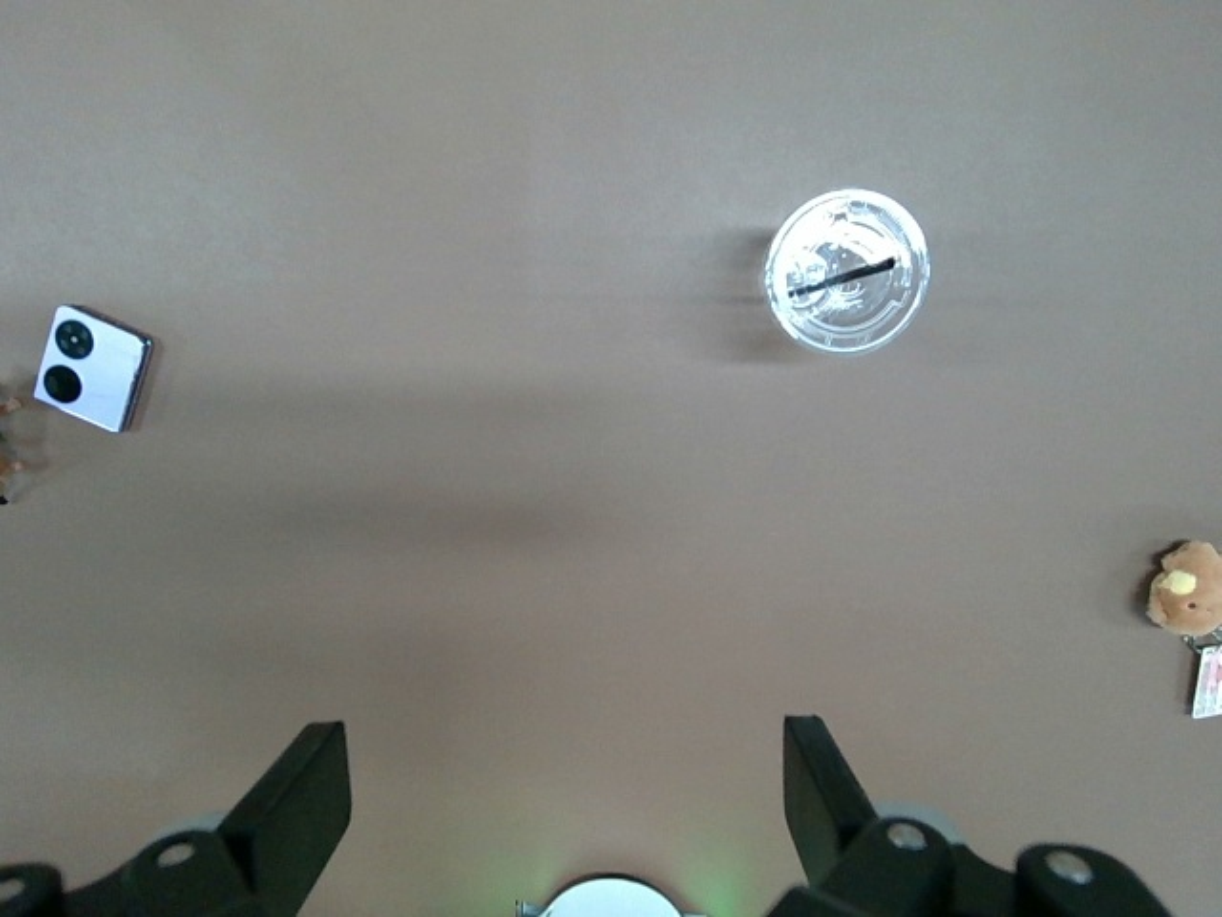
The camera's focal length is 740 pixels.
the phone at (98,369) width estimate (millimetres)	81
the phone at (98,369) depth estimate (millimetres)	598
